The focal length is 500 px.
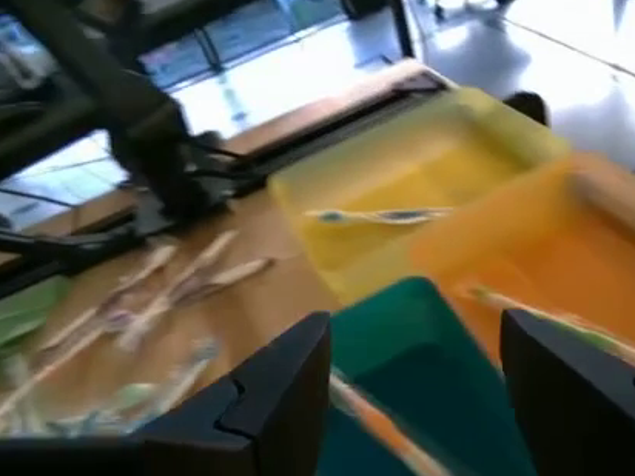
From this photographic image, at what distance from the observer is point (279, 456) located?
0.222 ft

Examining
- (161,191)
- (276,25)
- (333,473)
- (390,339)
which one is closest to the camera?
(333,473)

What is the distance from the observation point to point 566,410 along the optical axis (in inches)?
2.86

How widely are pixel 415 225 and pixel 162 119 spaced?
302 mm

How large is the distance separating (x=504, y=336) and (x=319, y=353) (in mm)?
39

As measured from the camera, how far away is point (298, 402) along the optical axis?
0.250ft

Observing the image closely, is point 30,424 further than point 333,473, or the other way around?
point 30,424

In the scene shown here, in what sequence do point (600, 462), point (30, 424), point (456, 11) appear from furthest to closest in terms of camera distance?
1. point (456, 11)
2. point (30, 424)
3. point (600, 462)

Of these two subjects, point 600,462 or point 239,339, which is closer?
point 600,462

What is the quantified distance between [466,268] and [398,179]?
0.176 m

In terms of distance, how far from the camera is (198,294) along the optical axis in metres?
0.538

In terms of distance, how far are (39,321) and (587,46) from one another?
260.9 cm

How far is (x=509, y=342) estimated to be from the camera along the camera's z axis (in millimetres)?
95

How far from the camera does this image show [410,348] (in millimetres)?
395

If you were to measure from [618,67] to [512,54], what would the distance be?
1.845 feet

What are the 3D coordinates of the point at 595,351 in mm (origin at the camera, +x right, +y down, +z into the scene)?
(46, 19, 77)

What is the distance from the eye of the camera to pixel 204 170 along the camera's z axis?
0.650 m

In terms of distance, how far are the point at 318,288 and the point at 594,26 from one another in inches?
106.76

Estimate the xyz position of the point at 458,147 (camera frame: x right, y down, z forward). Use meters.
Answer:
(0.169, -0.108, 0.580)

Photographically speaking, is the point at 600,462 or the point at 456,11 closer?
the point at 600,462

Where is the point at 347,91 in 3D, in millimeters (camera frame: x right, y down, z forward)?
(48, -226, 773)

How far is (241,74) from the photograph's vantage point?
135.54 inches

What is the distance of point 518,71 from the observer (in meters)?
2.374
